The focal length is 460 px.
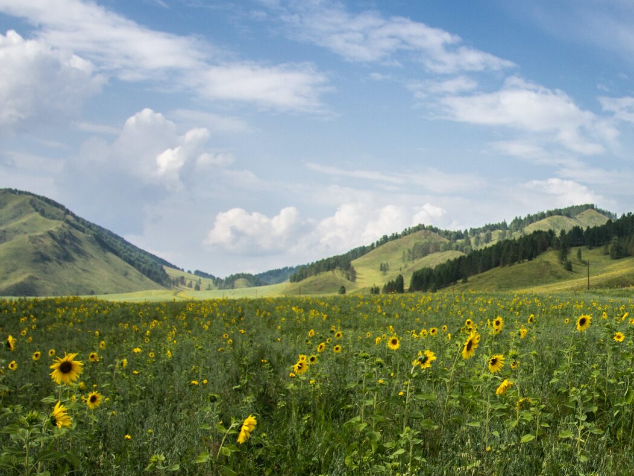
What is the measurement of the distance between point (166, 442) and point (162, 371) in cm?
388

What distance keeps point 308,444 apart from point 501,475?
1.58 meters

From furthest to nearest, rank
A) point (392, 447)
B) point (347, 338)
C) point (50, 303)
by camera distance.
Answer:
1. point (50, 303)
2. point (347, 338)
3. point (392, 447)

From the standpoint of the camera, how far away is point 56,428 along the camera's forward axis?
128 inches

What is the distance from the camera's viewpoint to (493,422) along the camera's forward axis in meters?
3.98

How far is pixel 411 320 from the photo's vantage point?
14.4 m

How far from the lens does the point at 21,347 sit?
38.0ft

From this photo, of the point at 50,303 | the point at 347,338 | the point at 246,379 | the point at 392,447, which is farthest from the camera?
the point at 50,303

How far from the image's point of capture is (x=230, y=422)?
15.7ft

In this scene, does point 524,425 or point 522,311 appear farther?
point 522,311

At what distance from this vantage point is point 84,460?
3.84m

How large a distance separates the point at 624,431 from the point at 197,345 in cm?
744

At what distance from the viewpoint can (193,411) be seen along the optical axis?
17.3 ft

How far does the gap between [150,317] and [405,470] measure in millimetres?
15078

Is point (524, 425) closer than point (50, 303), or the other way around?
point (524, 425)

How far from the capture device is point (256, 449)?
3.39m

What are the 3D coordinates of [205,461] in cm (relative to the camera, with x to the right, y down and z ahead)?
(-68, 142, 298)

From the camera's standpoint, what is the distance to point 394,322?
46.1ft

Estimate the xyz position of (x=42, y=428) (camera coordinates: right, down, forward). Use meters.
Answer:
(-1.70, 1.21, 3.14)

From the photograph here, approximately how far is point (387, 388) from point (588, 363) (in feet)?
8.52

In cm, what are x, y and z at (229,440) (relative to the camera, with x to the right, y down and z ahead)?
(-72, 174, 401)

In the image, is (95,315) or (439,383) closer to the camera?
(439,383)

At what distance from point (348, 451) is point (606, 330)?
11.2 ft
